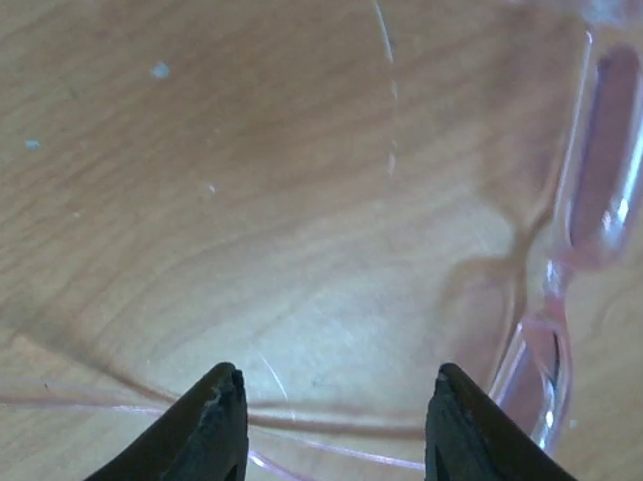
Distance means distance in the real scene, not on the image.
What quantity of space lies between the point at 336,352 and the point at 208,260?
0.050m

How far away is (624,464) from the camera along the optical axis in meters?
0.182

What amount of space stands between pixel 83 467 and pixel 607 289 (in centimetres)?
18.2

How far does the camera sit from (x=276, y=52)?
0.136 m

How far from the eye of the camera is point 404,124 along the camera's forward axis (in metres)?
0.143

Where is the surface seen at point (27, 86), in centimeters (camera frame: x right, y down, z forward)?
(-8.0, -4.2, 13.7)

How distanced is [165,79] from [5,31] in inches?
1.72

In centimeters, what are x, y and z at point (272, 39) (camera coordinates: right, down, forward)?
(-1.3, -5.4, 13.5)

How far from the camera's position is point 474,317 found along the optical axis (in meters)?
0.162

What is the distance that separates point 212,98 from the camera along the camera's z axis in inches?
5.47

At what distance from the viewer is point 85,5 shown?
0.430 feet

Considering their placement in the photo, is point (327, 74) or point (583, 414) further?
point (583, 414)

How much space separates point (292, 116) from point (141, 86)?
0.042m

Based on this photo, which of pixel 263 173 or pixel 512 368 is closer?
pixel 263 173

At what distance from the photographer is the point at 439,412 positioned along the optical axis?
0.303ft

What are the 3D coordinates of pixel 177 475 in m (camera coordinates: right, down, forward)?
(-0.018, 0.029, 0.064)

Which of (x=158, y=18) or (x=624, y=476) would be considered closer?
(x=158, y=18)

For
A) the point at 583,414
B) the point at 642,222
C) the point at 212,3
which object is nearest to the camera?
the point at 212,3

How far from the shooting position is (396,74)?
5.44 inches

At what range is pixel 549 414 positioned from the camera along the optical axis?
17.4 cm

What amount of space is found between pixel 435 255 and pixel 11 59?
13.2 cm

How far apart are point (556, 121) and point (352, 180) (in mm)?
61

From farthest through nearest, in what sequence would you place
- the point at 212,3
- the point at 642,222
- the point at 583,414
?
1. the point at 583,414
2. the point at 642,222
3. the point at 212,3
